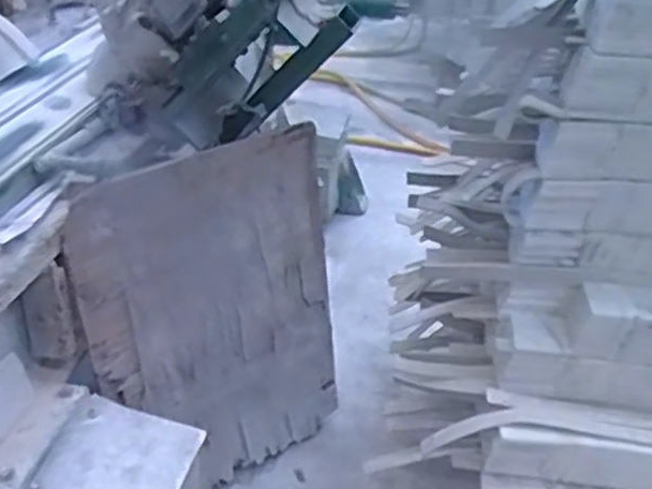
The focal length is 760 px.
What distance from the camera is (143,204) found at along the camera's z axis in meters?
1.402

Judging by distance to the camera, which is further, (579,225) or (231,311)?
(231,311)

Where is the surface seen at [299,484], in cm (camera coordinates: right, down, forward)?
(-6.0, 54.6, 173.2)

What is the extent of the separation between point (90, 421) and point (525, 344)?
0.808 m

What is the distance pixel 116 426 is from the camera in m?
1.359

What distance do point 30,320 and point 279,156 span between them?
0.567m

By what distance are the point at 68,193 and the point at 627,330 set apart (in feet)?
3.428

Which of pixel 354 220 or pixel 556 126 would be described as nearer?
pixel 556 126

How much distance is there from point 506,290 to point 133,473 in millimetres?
776

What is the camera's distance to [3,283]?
118.0 cm

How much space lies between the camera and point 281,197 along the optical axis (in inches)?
62.21

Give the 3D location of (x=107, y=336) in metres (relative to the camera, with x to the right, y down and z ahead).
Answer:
(-0.411, 0.172, 1.426)

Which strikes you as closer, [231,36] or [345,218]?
[231,36]

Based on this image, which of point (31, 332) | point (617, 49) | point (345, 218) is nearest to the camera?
point (617, 49)

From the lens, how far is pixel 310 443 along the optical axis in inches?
71.66

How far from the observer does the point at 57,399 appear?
1.379m

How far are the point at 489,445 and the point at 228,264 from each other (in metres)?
0.623

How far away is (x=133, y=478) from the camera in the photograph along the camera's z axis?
126.8 cm

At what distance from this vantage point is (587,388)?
1.388 metres

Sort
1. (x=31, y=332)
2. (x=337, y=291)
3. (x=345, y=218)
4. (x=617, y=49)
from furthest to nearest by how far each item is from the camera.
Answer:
(x=345, y=218) → (x=337, y=291) → (x=31, y=332) → (x=617, y=49)

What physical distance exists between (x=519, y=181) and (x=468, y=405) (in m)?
0.458

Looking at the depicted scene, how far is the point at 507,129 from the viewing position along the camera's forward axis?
4.435 ft

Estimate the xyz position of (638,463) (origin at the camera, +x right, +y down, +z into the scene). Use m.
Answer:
(0.552, 0.387, 1.339)
